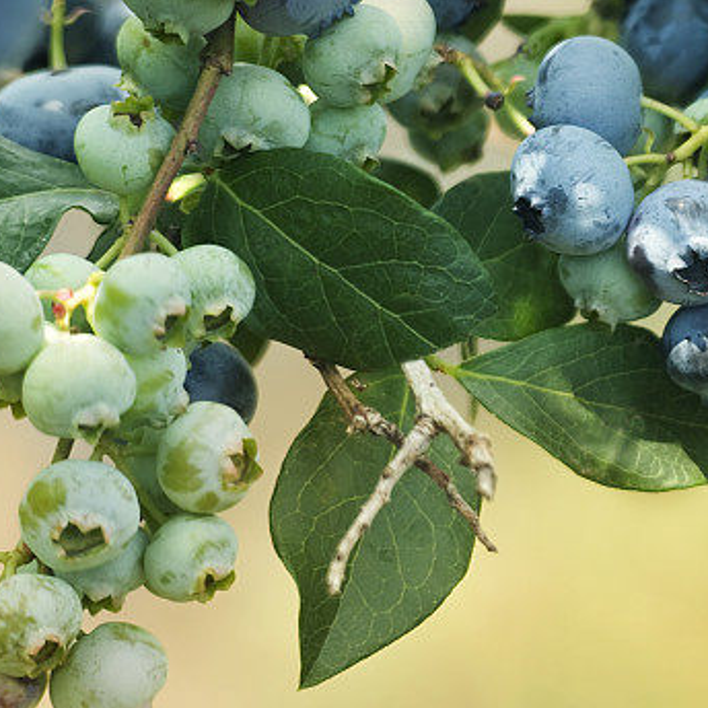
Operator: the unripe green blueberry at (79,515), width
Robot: 0.01 metres
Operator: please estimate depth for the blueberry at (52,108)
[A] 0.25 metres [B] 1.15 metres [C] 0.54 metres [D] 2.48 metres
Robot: [A]
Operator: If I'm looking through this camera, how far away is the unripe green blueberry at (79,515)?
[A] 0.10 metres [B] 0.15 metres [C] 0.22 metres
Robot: [C]
